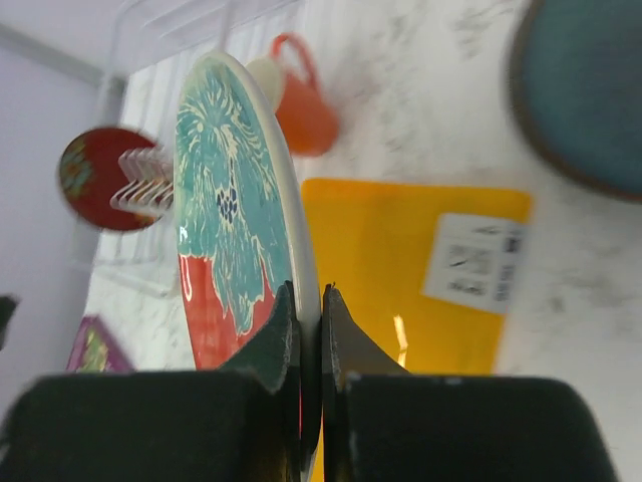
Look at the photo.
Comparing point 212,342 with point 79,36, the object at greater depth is point 79,36.
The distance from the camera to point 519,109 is 27.9 centimetres.
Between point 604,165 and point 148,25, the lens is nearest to point 604,165.
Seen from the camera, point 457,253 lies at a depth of 31.1 centimetres.
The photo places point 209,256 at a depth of 25.8 centimetres.
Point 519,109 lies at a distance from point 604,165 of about 6.8 centimetres.
